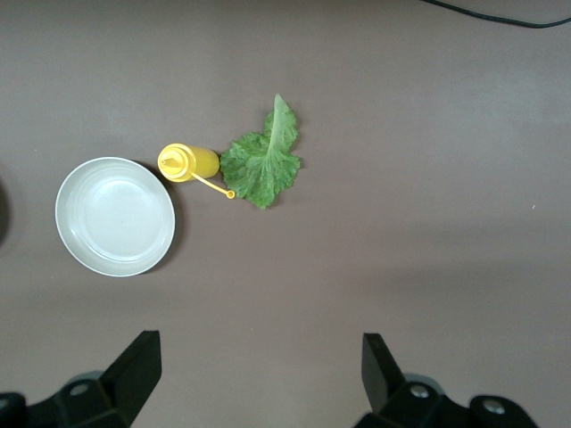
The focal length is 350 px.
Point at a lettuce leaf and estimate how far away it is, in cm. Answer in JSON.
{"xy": [259, 167], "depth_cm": 54.6}
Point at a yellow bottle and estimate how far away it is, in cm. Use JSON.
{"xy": [183, 162], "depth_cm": 41.7}
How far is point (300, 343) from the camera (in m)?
0.610
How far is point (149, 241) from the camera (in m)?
0.578
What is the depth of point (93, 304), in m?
0.609
